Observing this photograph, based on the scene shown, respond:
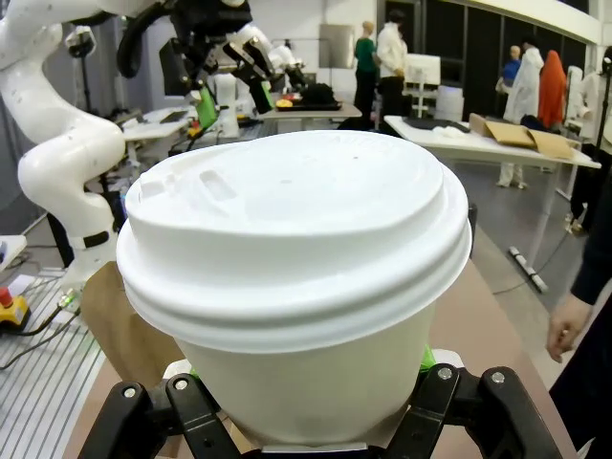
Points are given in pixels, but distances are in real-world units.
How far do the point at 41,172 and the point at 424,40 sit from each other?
6554 millimetres

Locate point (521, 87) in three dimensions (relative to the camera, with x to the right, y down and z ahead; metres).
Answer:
(2.165, -1.508, 2.798)

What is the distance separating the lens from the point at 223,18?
1.058 ft

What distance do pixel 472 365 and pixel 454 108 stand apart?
4.130 meters

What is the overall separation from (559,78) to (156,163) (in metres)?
4.600

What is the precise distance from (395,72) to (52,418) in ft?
13.861

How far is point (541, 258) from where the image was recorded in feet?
7.297

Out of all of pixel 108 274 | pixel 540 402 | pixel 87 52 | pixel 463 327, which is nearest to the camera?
pixel 108 274

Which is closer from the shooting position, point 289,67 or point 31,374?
point 31,374

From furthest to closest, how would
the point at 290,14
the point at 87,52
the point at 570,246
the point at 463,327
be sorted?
1. the point at 290,14
2. the point at 570,246
3. the point at 87,52
4. the point at 463,327

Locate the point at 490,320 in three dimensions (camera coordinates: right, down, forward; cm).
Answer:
(28.4, 12.8, 47.6)

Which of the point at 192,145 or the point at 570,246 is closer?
the point at 192,145

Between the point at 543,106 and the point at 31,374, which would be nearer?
the point at 31,374

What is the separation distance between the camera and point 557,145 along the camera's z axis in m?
1.409

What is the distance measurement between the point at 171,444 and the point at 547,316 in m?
2.118

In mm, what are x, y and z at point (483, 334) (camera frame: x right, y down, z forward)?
(261, 142, 454)

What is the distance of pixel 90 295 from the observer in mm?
212

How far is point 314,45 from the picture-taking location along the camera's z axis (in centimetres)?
557.0

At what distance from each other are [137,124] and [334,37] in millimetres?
4562

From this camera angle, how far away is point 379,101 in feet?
14.222

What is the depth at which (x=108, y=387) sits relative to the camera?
377mm

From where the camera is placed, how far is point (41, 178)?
48.1 cm

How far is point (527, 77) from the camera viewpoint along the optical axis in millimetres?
2701
